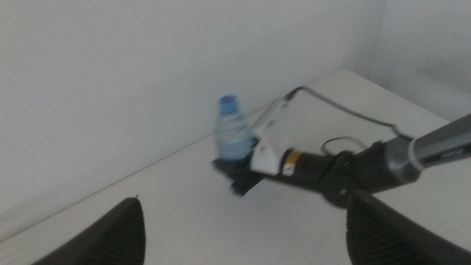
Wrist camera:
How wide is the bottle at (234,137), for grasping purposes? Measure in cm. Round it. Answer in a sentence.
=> That'd be about 6 centimeters.
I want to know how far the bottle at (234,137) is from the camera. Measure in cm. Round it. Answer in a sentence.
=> It's about 52 centimeters away.
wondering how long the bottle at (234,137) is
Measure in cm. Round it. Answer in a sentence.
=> I make the bottle at (234,137) about 11 centimeters.
